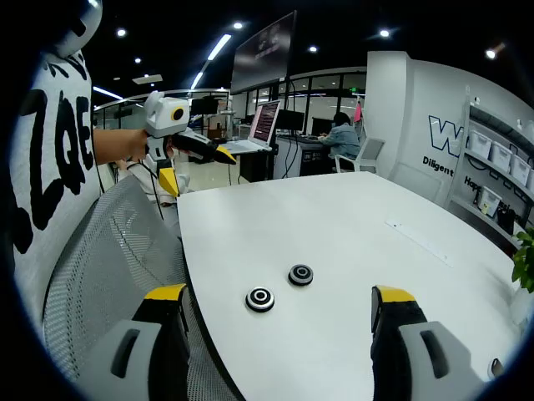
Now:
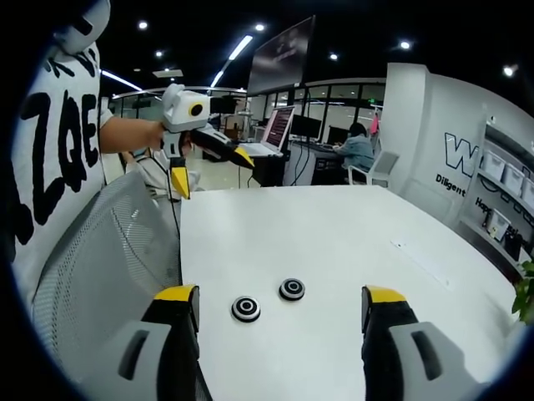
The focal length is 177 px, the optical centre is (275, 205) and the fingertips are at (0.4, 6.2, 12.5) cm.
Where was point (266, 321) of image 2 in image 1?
[279, 309]
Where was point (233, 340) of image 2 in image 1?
[249, 331]
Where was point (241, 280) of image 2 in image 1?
[247, 272]
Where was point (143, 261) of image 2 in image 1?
[147, 266]
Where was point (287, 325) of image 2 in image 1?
[301, 310]
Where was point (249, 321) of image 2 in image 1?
[264, 311]
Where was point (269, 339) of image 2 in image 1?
[283, 328]
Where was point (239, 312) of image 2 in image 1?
[253, 303]
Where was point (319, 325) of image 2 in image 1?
[332, 307]
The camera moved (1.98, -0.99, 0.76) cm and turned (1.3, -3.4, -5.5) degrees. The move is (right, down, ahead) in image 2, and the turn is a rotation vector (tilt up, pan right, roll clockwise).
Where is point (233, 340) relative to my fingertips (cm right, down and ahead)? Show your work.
Match in image 1: (249, 331)
Lens distortion: too large to triangulate
Depth: about 19.2 cm
Right of the camera: about -6.0 cm
Down from the camera: about 19.1 cm
From the fingertips = (right, down, depth) - fingertips = (-6.0, 19.1, 19.2) - (0.4, 6.2, 12.5) = (-6.4, 12.9, 6.7) cm
Would the fingertips close on that exact spot? no
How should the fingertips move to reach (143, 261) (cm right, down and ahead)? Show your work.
Match in image 1: (147, 266)
Lens distortion: too large to triangulate
Depth: about 23.0 cm
Right of the camera: about -22.5 cm
Down from the camera: about 9.4 cm
From the fingertips = (right, down, depth) - fingertips = (-22.5, 9.4, 23.0) - (0.4, 6.2, 12.5) = (-22.9, 3.2, 10.5) cm
Would the fingertips close on that exact spot? no
